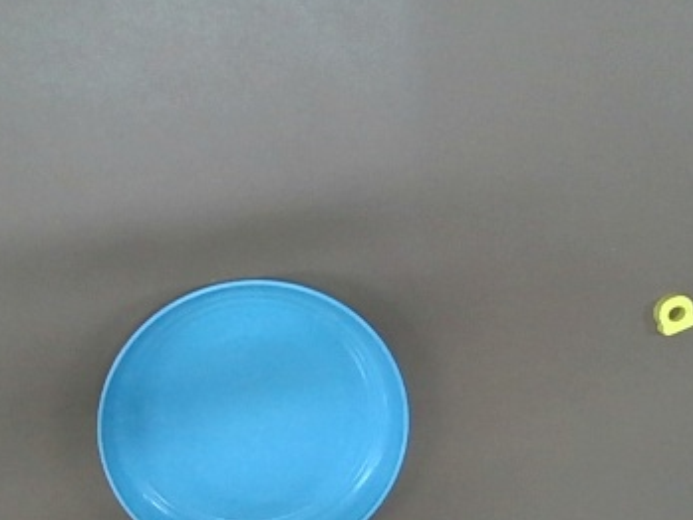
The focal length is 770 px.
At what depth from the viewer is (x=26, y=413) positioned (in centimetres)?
47.6

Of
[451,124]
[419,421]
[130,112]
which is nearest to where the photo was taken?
[130,112]

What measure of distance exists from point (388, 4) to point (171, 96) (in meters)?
0.139

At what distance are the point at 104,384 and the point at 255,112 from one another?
0.198 metres

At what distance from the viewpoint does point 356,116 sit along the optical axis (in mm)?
479

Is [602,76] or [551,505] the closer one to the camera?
[602,76]

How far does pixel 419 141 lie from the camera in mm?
490

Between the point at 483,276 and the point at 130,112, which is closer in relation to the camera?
the point at 130,112

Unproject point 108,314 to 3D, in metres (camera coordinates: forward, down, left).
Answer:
(0.474, 0.035, 0.152)

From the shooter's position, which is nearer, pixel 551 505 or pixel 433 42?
pixel 433 42

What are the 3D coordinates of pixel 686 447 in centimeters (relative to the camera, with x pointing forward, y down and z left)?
(56.8, 13.3, -23.7)

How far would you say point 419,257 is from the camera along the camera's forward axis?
0.504 metres

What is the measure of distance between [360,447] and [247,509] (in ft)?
0.288

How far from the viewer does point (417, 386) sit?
52.2 cm

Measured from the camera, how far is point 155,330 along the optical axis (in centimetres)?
46.9

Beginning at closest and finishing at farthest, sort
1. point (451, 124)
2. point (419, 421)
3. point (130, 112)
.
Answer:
point (130, 112) < point (451, 124) < point (419, 421)

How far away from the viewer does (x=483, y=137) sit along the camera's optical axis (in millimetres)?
496

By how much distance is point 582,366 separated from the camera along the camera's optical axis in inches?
21.28

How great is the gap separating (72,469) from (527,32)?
0.400m

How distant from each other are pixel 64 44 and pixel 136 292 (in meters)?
0.154

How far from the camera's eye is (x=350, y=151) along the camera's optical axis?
48.3cm

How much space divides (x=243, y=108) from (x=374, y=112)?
8.0 cm

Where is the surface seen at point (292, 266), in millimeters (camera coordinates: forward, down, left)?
(490, 5, 35)
